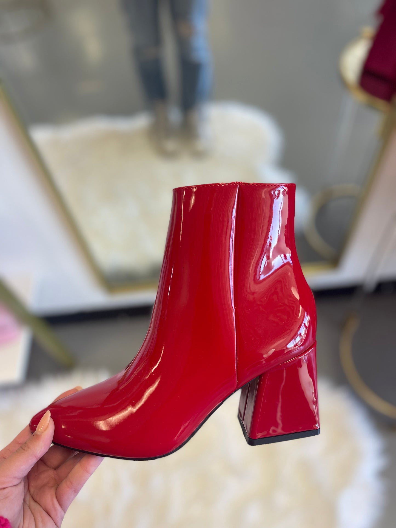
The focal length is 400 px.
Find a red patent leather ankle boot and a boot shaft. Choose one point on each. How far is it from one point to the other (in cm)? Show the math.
Red patent leather ankle boot: pixel (211, 334), depth ≈ 32.2 cm
Boot shaft: pixel (237, 274), depth ≈ 32.3 cm
Offset across the image ≈ 5.3 cm
Depth offset = 32.3 - 32.2 = 0.1 cm
Straight-line distance = √(offset across the image² + depth offset²) = √(5.3² + 0.1²) = 5.3 cm
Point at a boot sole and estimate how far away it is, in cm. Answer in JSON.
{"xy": [190, 437], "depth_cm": 33.5}
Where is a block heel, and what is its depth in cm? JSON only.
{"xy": [281, 402], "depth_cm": 34.2}
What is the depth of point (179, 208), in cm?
31.4
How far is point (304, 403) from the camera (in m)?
0.345
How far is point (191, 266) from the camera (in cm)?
31.6
